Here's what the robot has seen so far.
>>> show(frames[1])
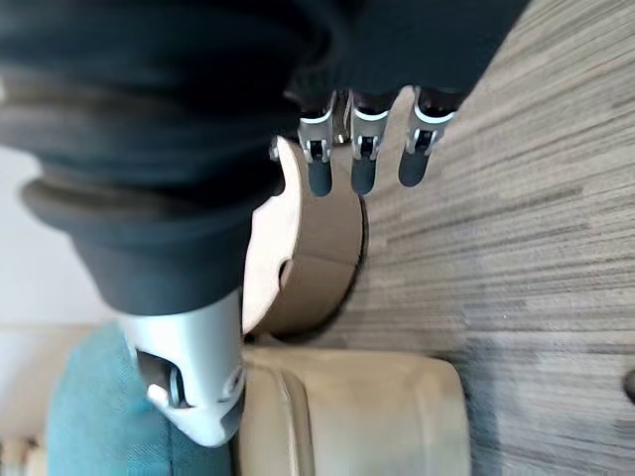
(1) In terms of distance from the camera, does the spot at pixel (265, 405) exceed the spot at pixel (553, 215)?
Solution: No
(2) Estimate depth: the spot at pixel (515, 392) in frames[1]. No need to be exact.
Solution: Its depth is about 54 centimeters.
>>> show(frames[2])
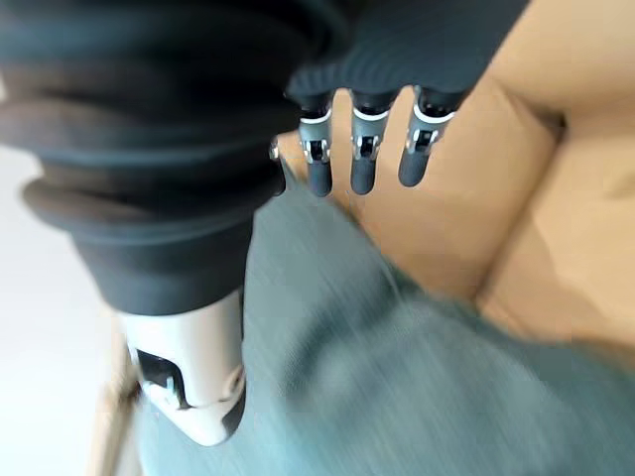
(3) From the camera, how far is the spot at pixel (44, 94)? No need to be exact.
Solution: Approximately 4 centimeters.
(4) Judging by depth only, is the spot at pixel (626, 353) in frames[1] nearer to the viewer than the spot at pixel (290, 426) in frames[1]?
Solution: No
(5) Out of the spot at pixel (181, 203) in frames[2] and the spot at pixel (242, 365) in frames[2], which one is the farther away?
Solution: The spot at pixel (242, 365) in frames[2], it's more distant.
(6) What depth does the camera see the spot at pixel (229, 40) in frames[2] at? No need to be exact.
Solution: Somewhere near 4 centimeters.
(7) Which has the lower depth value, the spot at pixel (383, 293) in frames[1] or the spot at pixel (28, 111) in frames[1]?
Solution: The spot at pixel (28, 111) in frames[1] is in front.
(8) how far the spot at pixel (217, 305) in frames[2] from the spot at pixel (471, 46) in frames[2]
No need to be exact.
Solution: I get 7 centimeters.
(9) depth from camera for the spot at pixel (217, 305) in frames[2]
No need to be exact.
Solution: Depth: 6 centimeters.
